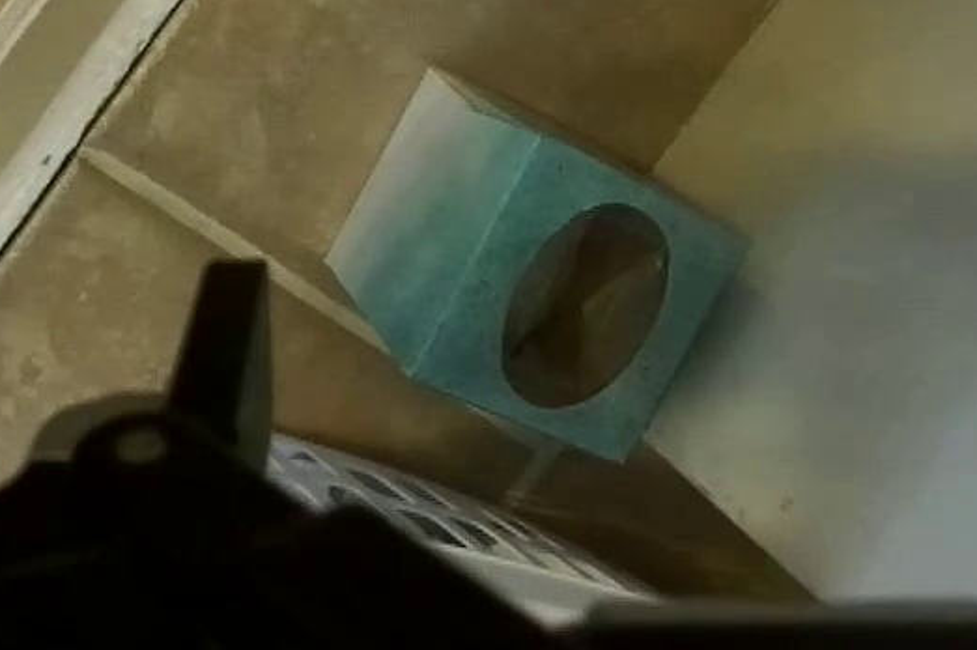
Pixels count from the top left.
What does the teal tissue box measure across? Answer: 0.110 meters
How long is the teal tissue box physically? Answer: 0.161 meters
